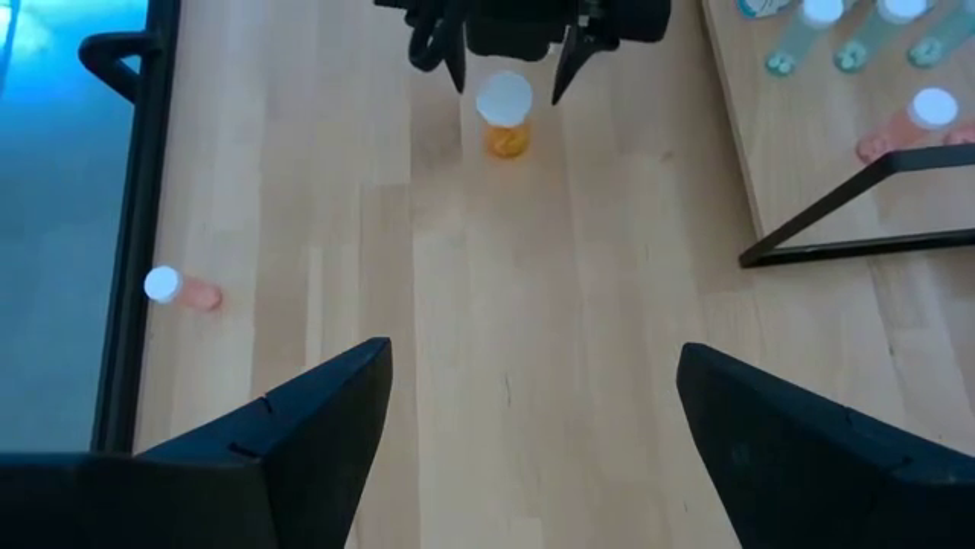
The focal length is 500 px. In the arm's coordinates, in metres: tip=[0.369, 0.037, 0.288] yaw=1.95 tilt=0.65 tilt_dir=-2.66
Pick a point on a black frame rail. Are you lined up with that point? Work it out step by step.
Black frame rail: pixel (949, 154)
Where the gripper would land if lowered straight down: (534, 413)
Offset right in the picture ≈ 0.201 m
Offset up in the picture ≈ 0.114 m
Picture right, in the arm's axes = (cos(yaw), sin(yaw)) = (cos(1.95), sin(1.95)) = (-0.370, 0.929)
Picture up, in the arm's axes = (-sin(yaw), cos(yaw)) = (-0.929, -0.370)
Move = offset right * picture right + offset up * picture up = 0.201 * (-0.370, 0.929) + 0.114 * (-0.929, -0.370) = (-0.180, 0.145) m
Target = tip + move = (0.369, 0.037) + (-0.180, 0.145) = (0.189, 0.182) m
Length of the move = sqrt((-0.180)^2 + 0.145^2) = 0.231 m
Lined up (within 0.02 m)? 0.231 >= 0.02, so no
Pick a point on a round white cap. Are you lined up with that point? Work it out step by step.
Round white cap: pixel (933, 109)
Where the gripper would land if lowered straight down: (534, 413)
Offset right in the picture ≈ 0.263 m
Offset up in the picture ≈ 0.186 m
Picture right, in the arm's axes = (cos(yaw), sin(yaw)) = (cos(1.95), sin(1.95)) = (-0.370, 0.929)
Picture up, in the arm's axes = (-sin(yaw), cos(yaw)) = (-0.929, -0.370)
Move = offset right * picture right + offset up * picture up = 0.263 * (-0.370, 0.929) + 0.186 * (-0.929, -0.370) = (-0.270, 0.176) m
Target = tip + move = (0.369, 0.037) + (-0.270, 0.176) = (0.099, 0.213) m
Length of the move = sqrt((-0.270)^2 + 0.176^2) = 0.322 m
Lined up (within 0.02 m)? 0.322 >= 0.02, so no
